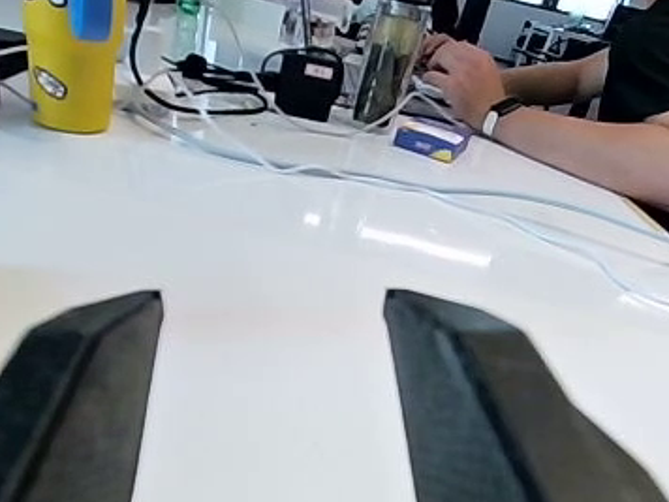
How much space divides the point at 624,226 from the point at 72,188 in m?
0.556

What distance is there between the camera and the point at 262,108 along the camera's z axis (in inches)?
28.66

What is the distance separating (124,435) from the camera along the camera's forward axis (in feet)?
0.259

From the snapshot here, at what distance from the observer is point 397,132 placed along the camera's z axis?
735 millimetres

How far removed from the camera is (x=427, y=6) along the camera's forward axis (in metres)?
0.719

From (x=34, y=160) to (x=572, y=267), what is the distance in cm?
43.8

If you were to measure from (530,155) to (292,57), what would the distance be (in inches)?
14.06

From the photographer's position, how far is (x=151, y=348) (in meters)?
0.091

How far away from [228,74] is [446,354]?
74.9cm

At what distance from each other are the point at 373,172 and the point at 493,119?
342 mm

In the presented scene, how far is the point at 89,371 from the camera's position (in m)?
0.065

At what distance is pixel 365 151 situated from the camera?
68.4 cm

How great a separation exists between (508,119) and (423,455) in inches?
33.21

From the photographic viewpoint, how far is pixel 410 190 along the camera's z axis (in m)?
0.583

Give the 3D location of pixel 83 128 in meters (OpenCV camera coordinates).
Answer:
(-0.223, -0.109, 0.490)

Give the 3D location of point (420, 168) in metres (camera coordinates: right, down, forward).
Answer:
(0.094, -0.093, 0.675)

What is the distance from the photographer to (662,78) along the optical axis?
82.8cm

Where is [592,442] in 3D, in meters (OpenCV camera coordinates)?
(0.027, 0.020, 0.064)
